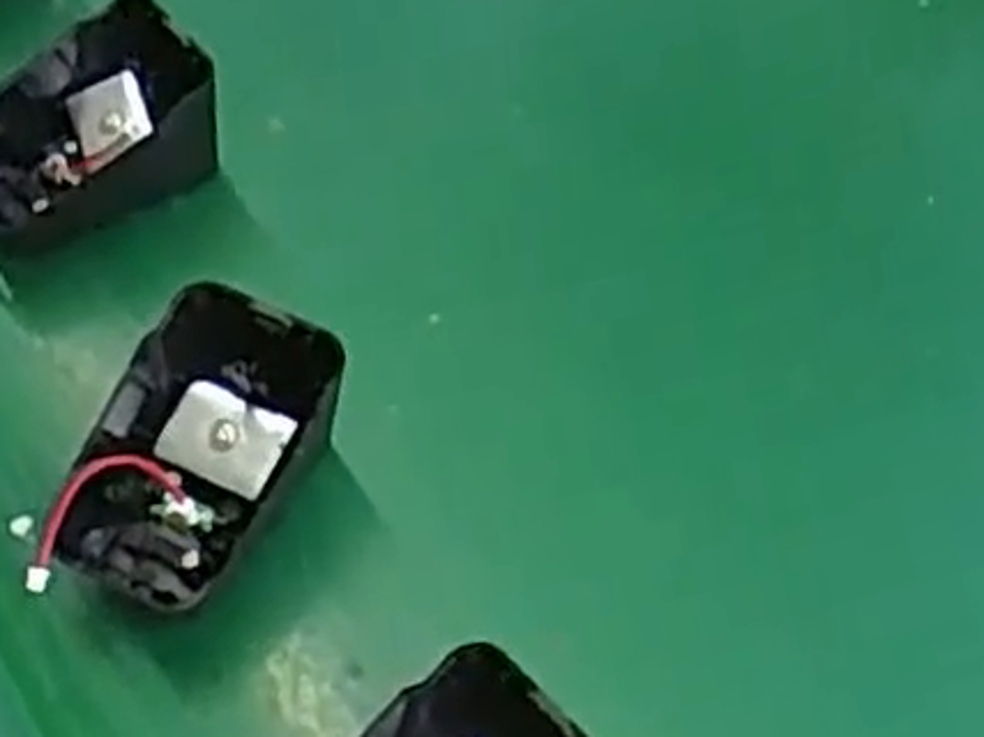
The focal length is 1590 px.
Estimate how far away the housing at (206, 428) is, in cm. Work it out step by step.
Edge pixels: (283, 312), (121, 603)
True span ≈ 7.4 cm
Apparent span = √((283 − 121)² + (603 − 312)²) = 333 px
Distance from the camera = focal length × true span ÷ apparent span = 1590 × 7.4 ÷ 333 = 35.3 cm
